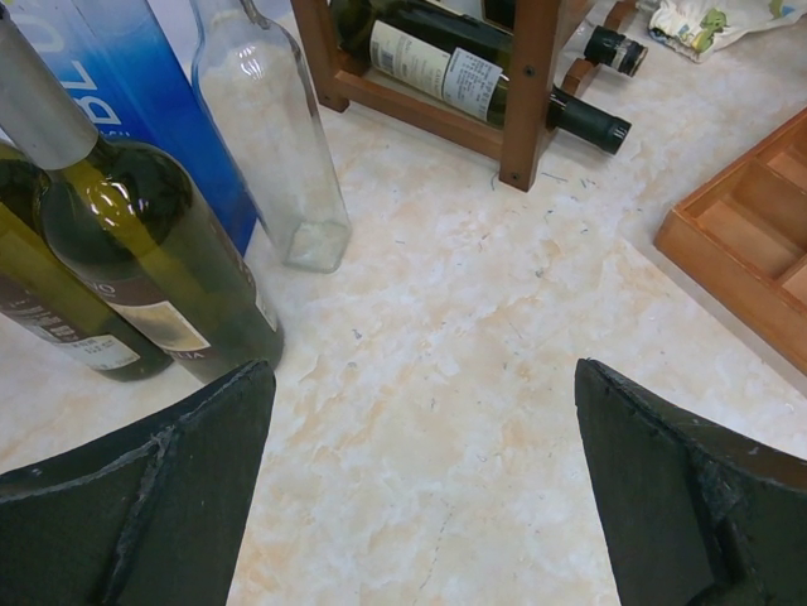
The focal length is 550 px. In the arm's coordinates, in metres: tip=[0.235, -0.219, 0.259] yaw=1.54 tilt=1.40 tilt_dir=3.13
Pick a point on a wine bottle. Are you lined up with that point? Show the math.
Wine bottle: at (434, 47)
Going straight down, the gripper lands at: (451, 520)
Offset right in the image ≈ -0.003 m
Offset up in the image ≈ 0.372 m
Image right, in the arm's axes = (cos(yaw), sin(yaw)) = (cos(1.54), sin(1.54)) = (0.031, 1.000)
Image up, in the arm's axes = (-sin(yaw), cos(yaw)) = (-1.000, 0.031)
Move = offset right · image right + offset up · image up = -0.003 · (0.031, 1.000) + 0.372 · (-1.000, 0.031) = (-0.372, 0.009) m
Target = tip + move = (0.235, -0.219) + (-0.372, 0.009) = (-0.137, -0.210) m
Length of the move = √((-0.372)² + 0.009²) = 0.372 m
Lined up (within 0.02 m)? 0.372 ≥ 0.02, so no
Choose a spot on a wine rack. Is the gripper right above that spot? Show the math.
Wine rack: at (325, 57)
Going straight down, the gripper lands at: (451, 520)
Offset right in the image ≈ -0.102 m
Offset up in the image ≈ 0.379 m
Image right, in the arm's axes = (cos(yaw), sin(yaw)) = (cos(1.54), sin(1.54)) = (0.031, 1.000)
Image up, in the arm's axes = (-sin(yaw), cos(yaw)) = (-1.000, 0.031)
Move = offset right · image right + offset up · image up = -0.102 · (0.031, 1.000) + 0.379 · (-1.000, 0.031) = (-0.382, -0.090) m
Target = tip + move = (0.235, -0.219) + (-0.382, -0.090) = (-0.147, -0.309) m
Length of the move = √((-0.382)² + (-0.090)²) = 0.392 m
Lined up (within 0.02 m)? 0.392 ≥ 0.02, so no
